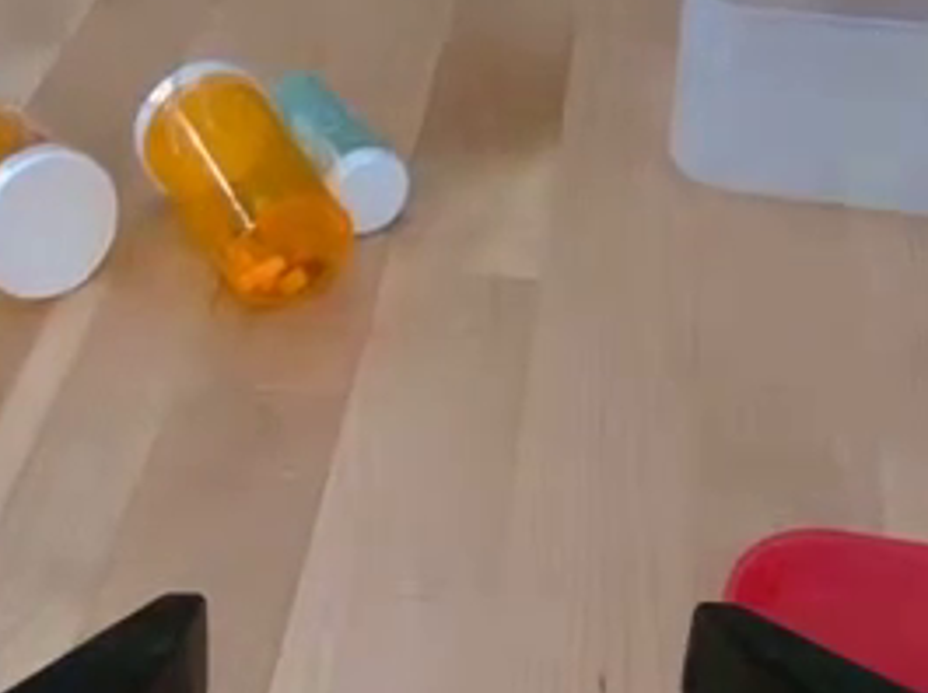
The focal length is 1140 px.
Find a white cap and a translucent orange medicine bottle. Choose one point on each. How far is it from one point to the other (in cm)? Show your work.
White cap: pixel (40, 218), depth ~ 32.5 cm
Translucent orange medicine bottle: pixel (236, 173), depth ~ 33.0 cm
Difference in the image plane ~ 5.8 cm
Depth difference = 33.0 - 32.5 = 0.5 cm
Distance = sqrt(difference in the image plane**2 + depth difference**2) = sqrt(5.8**2 + 0.5**2) = 5.8 cm
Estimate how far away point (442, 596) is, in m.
0.28
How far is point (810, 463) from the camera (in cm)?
30.1
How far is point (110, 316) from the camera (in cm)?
33.7
